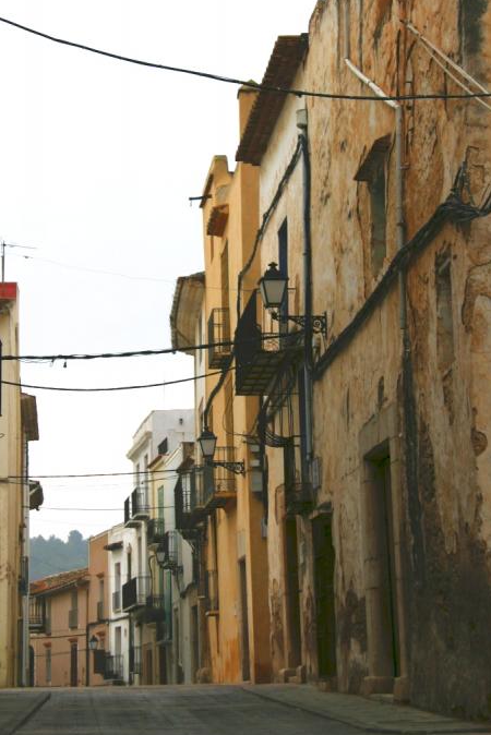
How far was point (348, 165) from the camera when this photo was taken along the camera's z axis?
59.0 ft

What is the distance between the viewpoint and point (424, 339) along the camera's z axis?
45.1ft

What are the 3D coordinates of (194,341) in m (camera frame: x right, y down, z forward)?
(-1.32, -0.67, 41.32)

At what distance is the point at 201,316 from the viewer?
39.9 metres

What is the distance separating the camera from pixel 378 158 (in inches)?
627

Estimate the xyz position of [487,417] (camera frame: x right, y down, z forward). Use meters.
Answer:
(1.82, 0.37, 12.06)

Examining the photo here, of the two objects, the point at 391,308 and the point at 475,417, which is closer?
the point at 475,417

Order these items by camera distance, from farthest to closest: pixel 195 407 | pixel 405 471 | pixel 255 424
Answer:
pixel 195 407 → pixel 255 424 → pixel 405 471

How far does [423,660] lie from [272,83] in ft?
36.5

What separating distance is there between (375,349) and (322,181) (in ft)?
14.4

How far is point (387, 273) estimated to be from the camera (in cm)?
1508

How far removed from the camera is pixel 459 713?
12507mm

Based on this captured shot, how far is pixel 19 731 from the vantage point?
527 inches

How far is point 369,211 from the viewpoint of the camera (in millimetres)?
16531

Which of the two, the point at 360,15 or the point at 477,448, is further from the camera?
the point at 360,15

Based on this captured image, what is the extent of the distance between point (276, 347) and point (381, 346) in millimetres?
6908

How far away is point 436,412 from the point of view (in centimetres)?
1339

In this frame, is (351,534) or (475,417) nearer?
(475,417)

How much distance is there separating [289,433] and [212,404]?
1229 centimetres

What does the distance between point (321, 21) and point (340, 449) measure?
5.46 metres

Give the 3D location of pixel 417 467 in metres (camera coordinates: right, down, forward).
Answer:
(1.52, 0.88, 14.16)

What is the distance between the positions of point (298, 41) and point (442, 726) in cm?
1194

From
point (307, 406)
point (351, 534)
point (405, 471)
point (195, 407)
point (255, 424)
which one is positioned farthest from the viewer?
point (195, 407)
